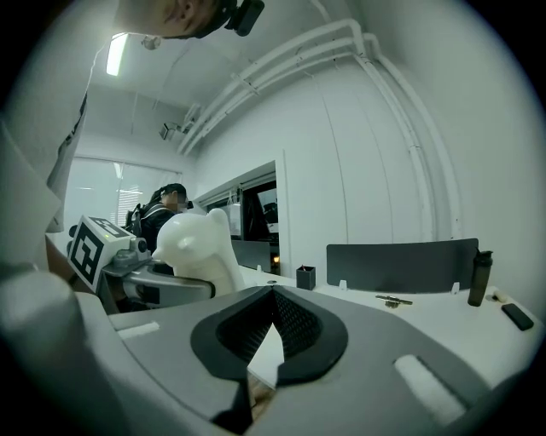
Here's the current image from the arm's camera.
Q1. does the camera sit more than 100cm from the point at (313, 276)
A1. No

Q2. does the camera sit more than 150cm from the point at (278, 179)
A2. No

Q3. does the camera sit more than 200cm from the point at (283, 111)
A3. No

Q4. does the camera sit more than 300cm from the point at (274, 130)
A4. No

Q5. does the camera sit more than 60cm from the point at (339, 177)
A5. Yes

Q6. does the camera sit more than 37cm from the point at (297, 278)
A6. Yes

